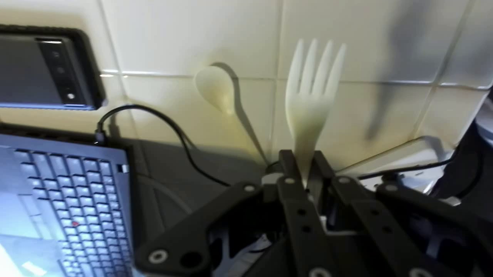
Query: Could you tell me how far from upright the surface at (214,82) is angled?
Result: about 86°
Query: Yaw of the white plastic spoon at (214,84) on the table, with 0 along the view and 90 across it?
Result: about 28°
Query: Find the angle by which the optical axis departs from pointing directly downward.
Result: about 36°
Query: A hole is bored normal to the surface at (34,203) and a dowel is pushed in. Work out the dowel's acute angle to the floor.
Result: about 89°
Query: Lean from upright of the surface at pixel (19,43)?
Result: about 88°
